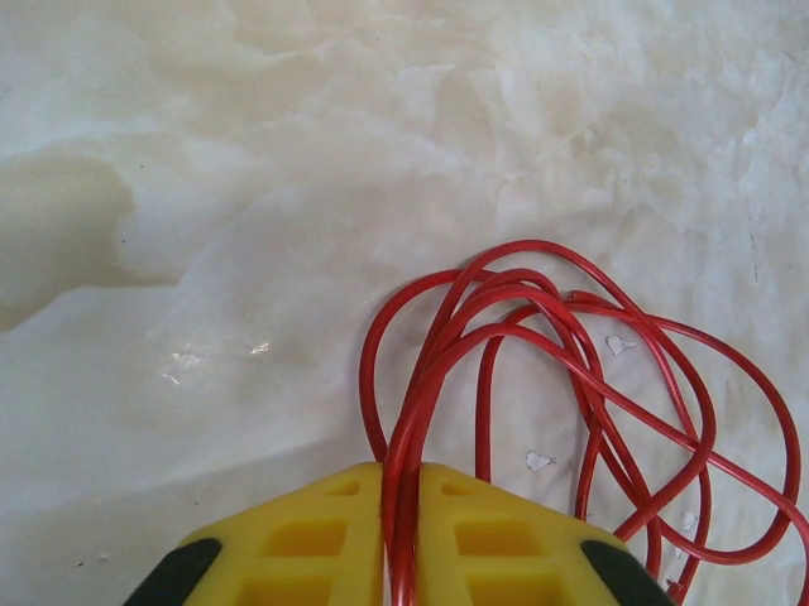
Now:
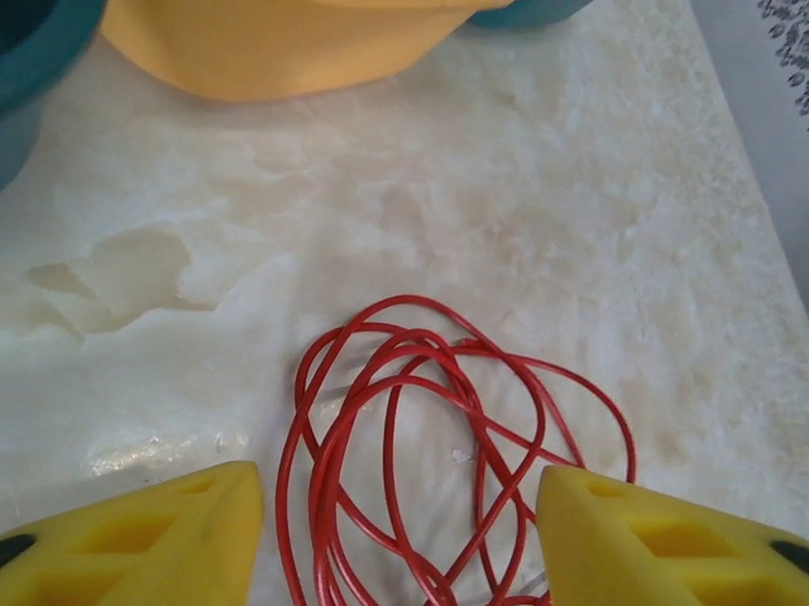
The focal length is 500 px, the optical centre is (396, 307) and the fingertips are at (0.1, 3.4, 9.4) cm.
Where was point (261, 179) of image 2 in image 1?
[247, 64]
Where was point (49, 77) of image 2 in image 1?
out of view
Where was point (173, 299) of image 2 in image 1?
[107, 271]
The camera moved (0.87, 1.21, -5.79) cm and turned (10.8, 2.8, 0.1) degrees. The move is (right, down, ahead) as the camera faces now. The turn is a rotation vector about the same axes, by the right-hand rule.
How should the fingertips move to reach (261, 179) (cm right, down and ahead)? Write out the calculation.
Same point in image 1: (247, 64)
Lens distortion: small
With the camera's turn undone = (247, 64) rotated by (-10.8, -2.8, -0.1) degrees = (231, 169)
Parallax in x = 231 - 261 = -30 px
Pixels from centre = 231 - 396 = -165 px
Depth = (focal length * move right - pixels from centre * move ahead) / parallax = (500 * 0.87 - (-165) * (-5.79)) / (-30) = (435 - 955.35) / (-30) = -520.35 / (-30) = 17.3 cm
Right of the camera = (x - centre x) * depth / focal length = (261 - 396) * 17.3 / 500 = -4.7 cm
Down from the camera = (y - centre y) * depth / focal length = (179 - 307) * 17.3 / 500 = -4.4 cm
Offset = (right, down, depth) - fingertips = (-4.7, -4.4, 17.3) - (0.1, 3.4, 9.4) = (-4.8, -7.8, 7.9) cm
Between the fingers? no
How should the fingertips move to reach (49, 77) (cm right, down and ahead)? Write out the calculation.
Same point in image 1: out of view, so can't triangulate
Depth by eye ~ 7.6 cm
Right of the camera = (x - centre x) * depth / focal length = (49 - 396) * 7.6 / 500 = -5.3 cm
Down from the camera = (y - centre y) * depth / focal length = (77 - 307) * 7.6 / 500 = -3.5 cm
Offset = (right, down, depth) - fingertips = (-5.3, -3.5, 7.6) - (0.1, 3.4, 9.4) = (-5.4, -6.9, -1.8) cm
Between the fingers? no
